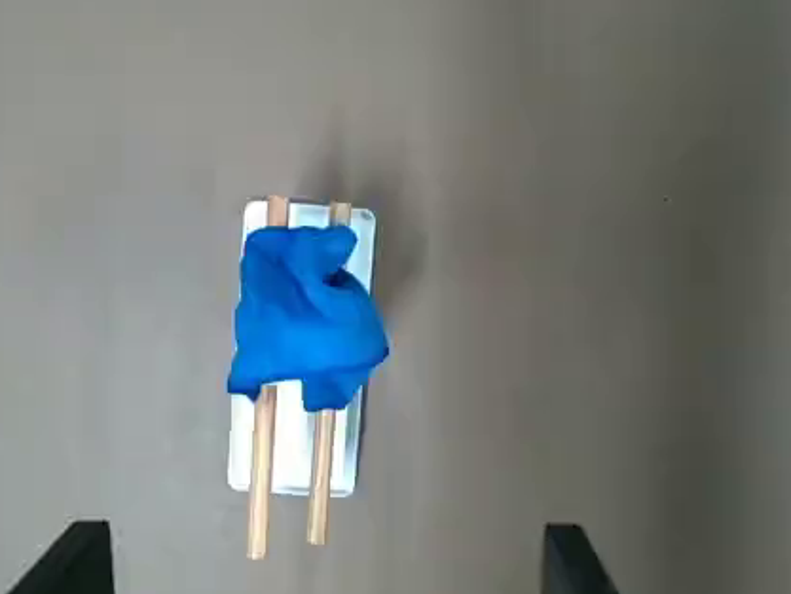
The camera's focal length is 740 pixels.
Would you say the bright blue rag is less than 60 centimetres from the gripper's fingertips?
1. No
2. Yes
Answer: 2
